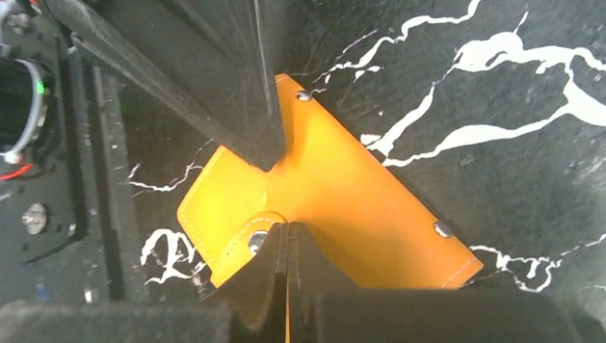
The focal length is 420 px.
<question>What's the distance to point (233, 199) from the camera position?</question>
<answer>approximately 0.167 metres</answer>
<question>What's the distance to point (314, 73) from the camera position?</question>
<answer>approximately 0.175 metres</answer>
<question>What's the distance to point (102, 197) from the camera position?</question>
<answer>approximately 0.246 metres</answer>
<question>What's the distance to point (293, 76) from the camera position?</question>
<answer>approximately 0.180 metres</answer>
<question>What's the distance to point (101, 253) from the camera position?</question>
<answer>approximately 0.239 metres</answer>
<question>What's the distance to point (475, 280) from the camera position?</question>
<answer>approximately 0.134 metres</answer>
